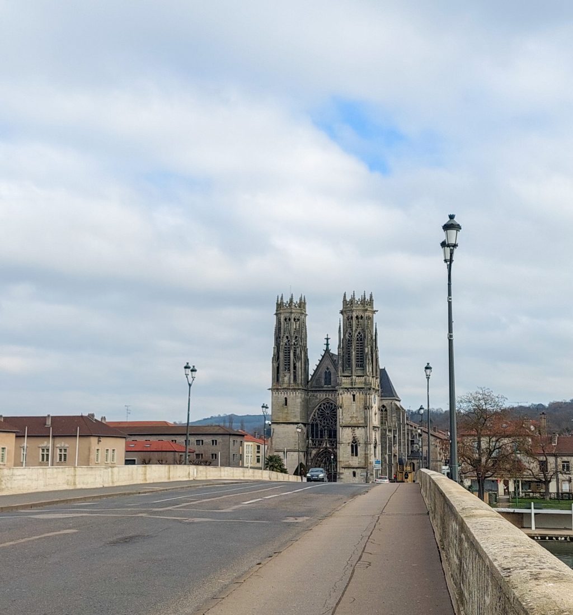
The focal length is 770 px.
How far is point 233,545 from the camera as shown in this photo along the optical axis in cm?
1360

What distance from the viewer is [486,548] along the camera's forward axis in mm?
5574

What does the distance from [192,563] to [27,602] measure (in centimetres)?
340

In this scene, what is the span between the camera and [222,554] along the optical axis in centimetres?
1256

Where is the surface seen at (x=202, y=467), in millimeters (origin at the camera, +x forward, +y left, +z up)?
(47031, 5154, -9812)

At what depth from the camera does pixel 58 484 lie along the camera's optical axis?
2809cm

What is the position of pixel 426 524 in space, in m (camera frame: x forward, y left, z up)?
(18.05, -3.28, -5.09)

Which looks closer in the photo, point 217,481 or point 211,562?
point 211,562

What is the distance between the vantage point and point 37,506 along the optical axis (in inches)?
832

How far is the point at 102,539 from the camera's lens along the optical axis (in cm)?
1377

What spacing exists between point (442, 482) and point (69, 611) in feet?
34.8

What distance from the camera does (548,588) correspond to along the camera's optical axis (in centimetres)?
393

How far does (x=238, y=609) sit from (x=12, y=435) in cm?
6300

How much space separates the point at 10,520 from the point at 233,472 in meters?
38.6

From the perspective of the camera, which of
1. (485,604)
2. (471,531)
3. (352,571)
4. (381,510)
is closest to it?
(485,604)

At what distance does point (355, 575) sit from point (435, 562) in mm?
1744

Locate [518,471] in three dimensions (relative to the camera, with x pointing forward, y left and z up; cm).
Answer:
(6353, -1918, -1353)

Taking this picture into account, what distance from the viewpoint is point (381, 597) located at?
9.30 m

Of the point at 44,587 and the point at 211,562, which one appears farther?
the point at 211,562

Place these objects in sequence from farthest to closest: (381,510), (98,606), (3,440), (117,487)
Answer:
(3,440) > (117,487) > (381,510) > (98,606)

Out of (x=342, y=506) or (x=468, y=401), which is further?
(x=468, y=401)

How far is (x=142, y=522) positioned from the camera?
1681cm

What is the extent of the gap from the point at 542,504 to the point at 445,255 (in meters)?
62.6
